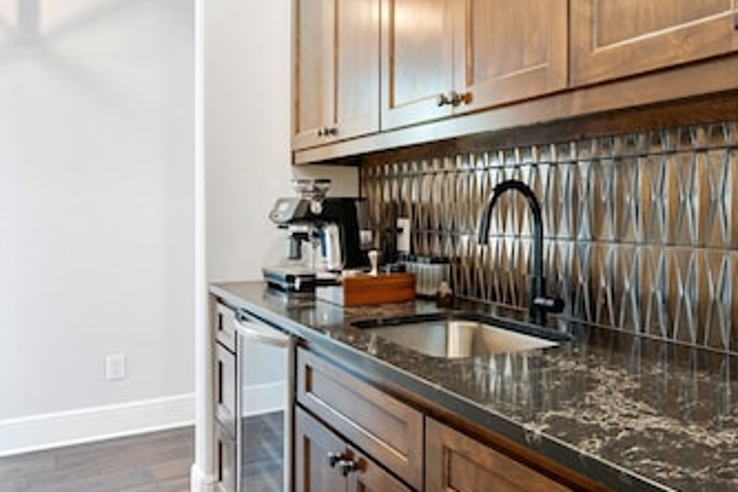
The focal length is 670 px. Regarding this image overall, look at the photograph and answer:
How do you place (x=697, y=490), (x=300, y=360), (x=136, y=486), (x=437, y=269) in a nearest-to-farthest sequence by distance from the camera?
(x=697, y=490) < (x=300, y=360) < (x=437, y=269) < (x=136, y=486)

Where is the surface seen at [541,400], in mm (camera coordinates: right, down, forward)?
(270, 238, 1020)

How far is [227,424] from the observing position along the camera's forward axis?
256cm

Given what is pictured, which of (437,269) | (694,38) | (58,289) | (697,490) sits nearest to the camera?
(697,490)

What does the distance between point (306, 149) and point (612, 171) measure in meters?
1.44

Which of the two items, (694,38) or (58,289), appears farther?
(58,289)

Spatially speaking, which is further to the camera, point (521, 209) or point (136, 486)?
point (136, 486)

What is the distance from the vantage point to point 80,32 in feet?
12.3

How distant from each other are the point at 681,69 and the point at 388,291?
129cm

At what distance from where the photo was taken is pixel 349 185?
294 cm

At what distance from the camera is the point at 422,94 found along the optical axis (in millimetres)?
1845

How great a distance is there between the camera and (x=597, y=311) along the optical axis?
164 centimetres

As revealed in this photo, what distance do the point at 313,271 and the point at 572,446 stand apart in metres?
1.79

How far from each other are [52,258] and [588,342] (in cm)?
312

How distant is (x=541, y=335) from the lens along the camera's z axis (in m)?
1.60

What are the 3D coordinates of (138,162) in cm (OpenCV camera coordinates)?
(-121, -46, 392)

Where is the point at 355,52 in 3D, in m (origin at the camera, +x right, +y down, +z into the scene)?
(-0.03, -0.65, 2.26)

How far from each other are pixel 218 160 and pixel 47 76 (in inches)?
57.6

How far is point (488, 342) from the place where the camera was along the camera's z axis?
1832 millimetres

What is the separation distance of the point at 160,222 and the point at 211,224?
1274 mm

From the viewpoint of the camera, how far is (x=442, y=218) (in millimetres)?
2341

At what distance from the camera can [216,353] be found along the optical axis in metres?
2.76

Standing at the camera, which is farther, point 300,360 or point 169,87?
point 169,87
